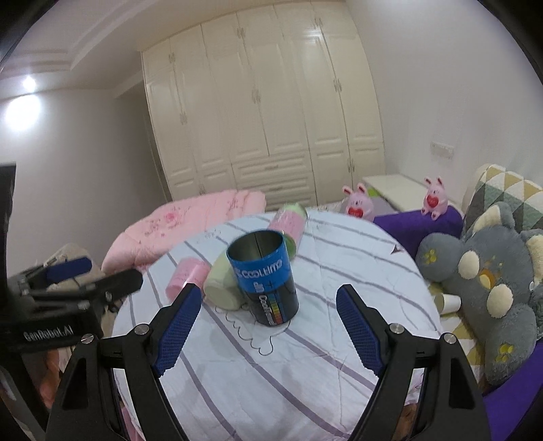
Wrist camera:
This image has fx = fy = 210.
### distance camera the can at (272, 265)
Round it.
~21 centimeters

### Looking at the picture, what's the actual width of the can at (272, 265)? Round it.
~6 centimeters

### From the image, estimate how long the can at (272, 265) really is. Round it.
~12 centimeters

